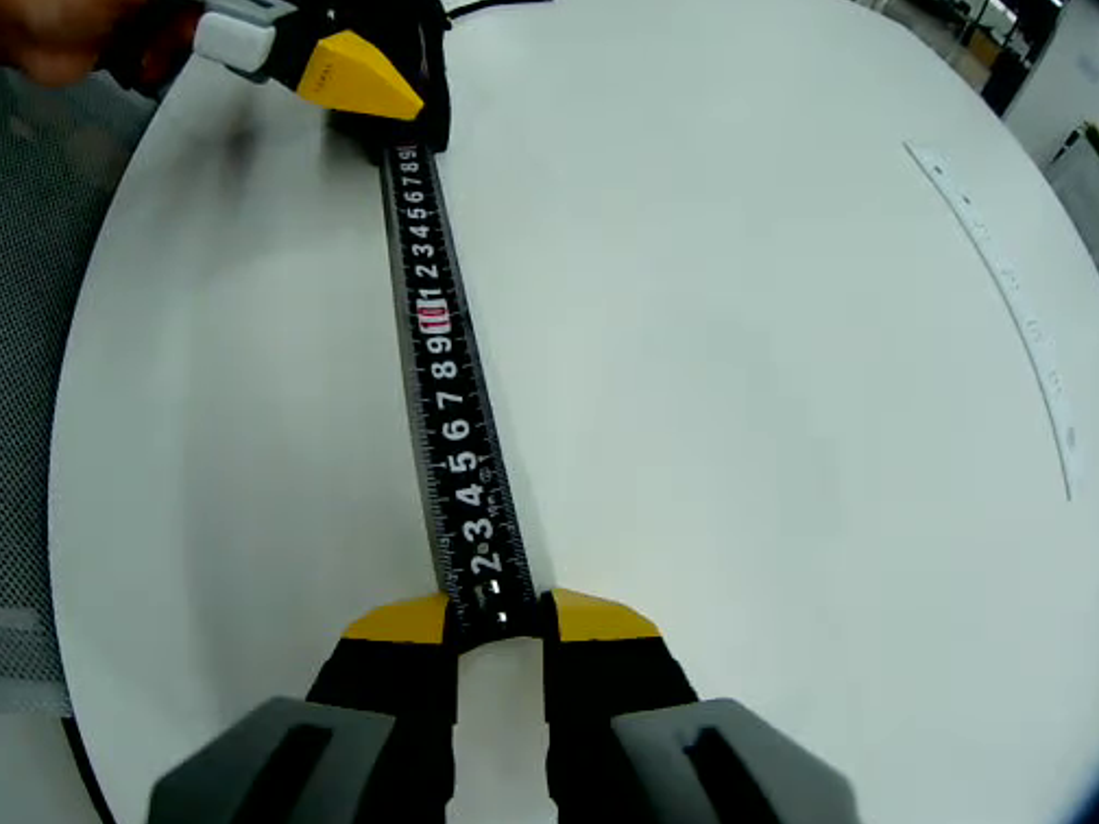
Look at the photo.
required jaw opening for the tape measure at (476, 535):
2.3 cm
the tape measure at (476, 535) camera depth:
11.5 cm
